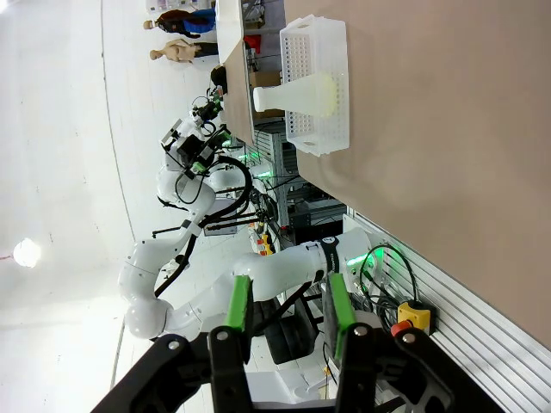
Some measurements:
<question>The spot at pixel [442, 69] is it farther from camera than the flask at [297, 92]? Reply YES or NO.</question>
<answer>NO</answer>
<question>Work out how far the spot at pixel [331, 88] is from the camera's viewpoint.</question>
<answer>0.57 m</answer>
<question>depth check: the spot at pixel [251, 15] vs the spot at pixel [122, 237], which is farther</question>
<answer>the spot at pixel [122, 237]</answer>
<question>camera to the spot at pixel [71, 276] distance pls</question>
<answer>4.09 m</answer>
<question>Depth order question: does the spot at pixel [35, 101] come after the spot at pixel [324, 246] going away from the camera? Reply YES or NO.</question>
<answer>YES</answer>
